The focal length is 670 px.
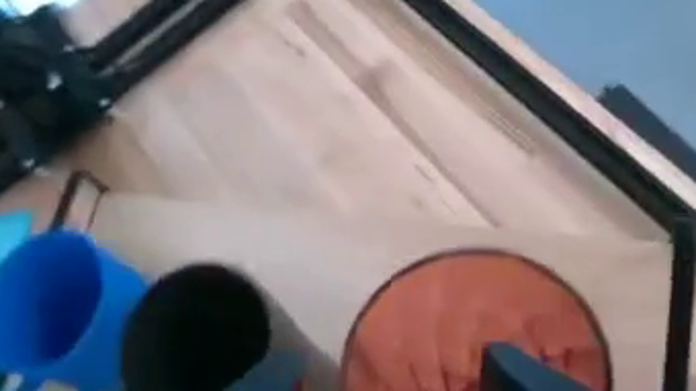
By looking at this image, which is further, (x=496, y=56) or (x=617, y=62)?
(x=617, y=62)

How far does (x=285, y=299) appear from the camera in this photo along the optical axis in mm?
435

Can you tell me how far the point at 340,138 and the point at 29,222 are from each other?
14.41 inches

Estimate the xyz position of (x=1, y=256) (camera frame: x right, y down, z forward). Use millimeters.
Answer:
(-383, 68, 720)

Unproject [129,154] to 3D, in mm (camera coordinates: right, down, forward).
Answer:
(-244, -45, 747)

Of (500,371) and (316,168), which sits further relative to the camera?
(316,168)

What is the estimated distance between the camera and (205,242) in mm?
477

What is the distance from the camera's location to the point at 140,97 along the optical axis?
0.784 m

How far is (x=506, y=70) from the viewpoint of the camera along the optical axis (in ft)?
2.121

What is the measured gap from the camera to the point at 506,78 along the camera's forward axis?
64.5 centimetres

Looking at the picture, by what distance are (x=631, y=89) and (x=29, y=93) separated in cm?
140.2

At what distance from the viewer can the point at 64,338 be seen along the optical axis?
41.4cm

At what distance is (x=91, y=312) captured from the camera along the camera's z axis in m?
0.424

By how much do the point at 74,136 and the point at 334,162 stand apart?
0.325m

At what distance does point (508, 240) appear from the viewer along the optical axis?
1.382ft

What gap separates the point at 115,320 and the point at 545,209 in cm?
37.0

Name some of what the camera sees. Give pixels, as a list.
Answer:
- black cup (197, 349)
- orange ribbed tumbler (459, 375)

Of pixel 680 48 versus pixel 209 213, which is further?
pixel 680 48
